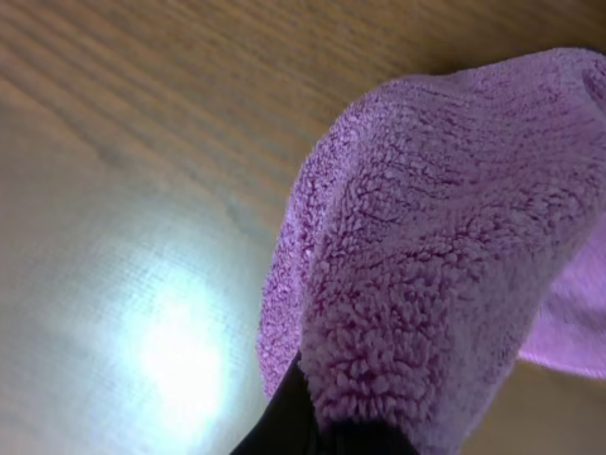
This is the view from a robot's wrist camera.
Input: Is pixel (166, 264) nearer than 40 cm to the camera or not? Return a boolean.
Output: true
Input: Guess how far pixel (265, 149) is from the lens. Measure in cm. Digits only.
Output: 23.3
Input: Tell me the distance from the viewpoint to pixel (171, 182). Measure in cm. Digits only.
Output: 24.2
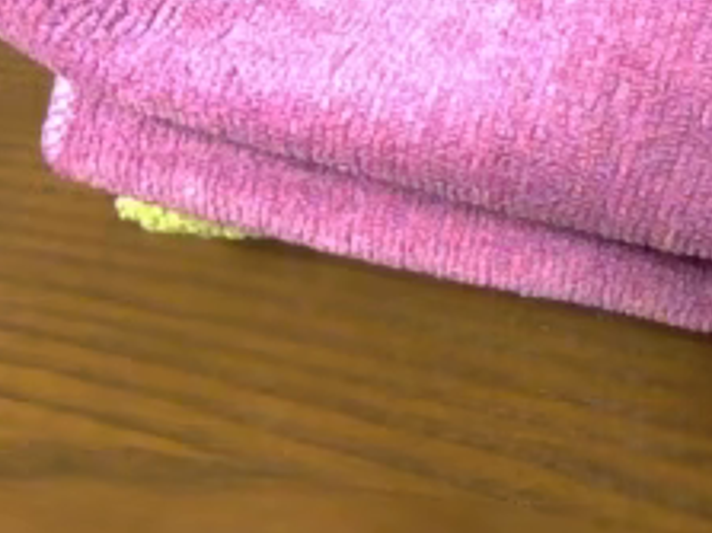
Input: Is pixel (624, 512) nearer than 30 cm to the camera or not? Return a boolean.
Output: true
Input: Guess how far pixel (279, 528) is from the lens. Measure in cm. Digits only.
Output: 20.0
Input: Tell me the distance from the viewpoint to pixel (675, 470). Measure in cm. Digits only.
Output: 18.2
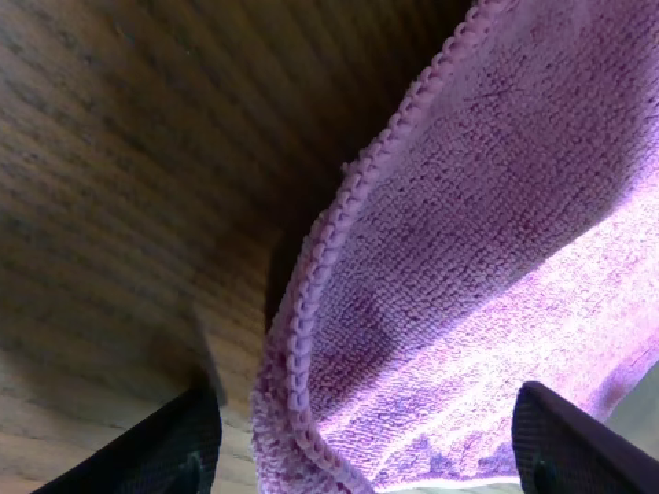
Input: Is pixel (194, 214) nearer than 4 cm to the camera or not? Return a boolean.
Output: false
Input: Guess how far pixel (434, 242) is from the lens. Measure in cm. Digits only.
Output: 9.3
Input: Tell me the distance from the viewpoint to pixel (467, 243). Measure in cm. Digits only.
Output: 9.5
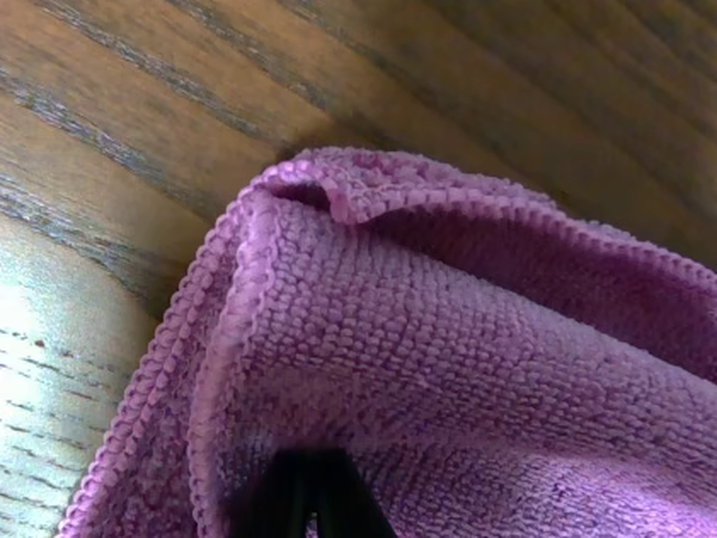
Input: Is pixel (520, 169) nearer than 20 cm to the camera or not? Return a boolean.
Output: true
Input: Guess how far pixel (135, 356) is from the lens. Measure in cm. Digits only.
Output: 8.7
Input: Tell me the distance from the viewpoint to pixel (433, 433). Measure in cm. Digits only.
Output: 9.0
